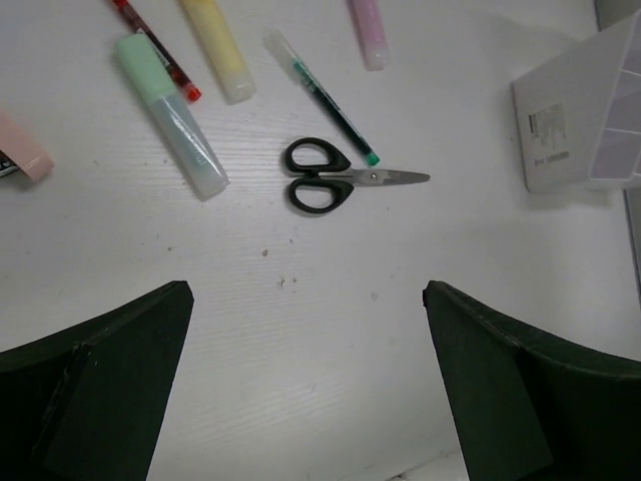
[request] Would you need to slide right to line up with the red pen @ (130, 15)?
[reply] No.
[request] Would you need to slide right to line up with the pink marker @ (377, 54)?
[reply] Yes.
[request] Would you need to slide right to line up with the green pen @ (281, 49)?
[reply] No.
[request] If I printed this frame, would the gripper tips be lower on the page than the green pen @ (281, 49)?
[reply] Yes.
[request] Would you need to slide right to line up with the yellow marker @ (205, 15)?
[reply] No.
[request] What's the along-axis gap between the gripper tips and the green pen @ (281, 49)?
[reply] About 257 mm along the axis.
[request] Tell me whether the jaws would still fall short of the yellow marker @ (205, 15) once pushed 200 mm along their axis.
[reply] Yes.
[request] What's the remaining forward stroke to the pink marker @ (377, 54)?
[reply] Approximately 291 mm.
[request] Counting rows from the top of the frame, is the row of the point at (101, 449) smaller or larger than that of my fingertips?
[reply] The row number is larger for the point at (101, 449).
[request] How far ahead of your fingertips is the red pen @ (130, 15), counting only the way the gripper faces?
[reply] About 215 mm.
